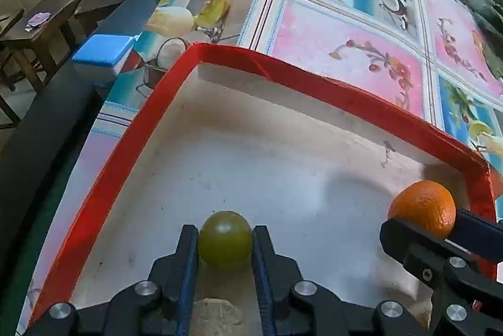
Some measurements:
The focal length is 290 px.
Question: If the orange fruit at (427,205) stays put and the small green round fruit at (225,238) is nudged so they touch, which way is the small green round fruit at (225,238) nudged, left or right, as the camera sees it?
Answer: right

Question: Reading this photo right to left, which comes first, the orange fruit at (427,205) or the small green round fruit at (225,238)?
Answer: the orange fruit

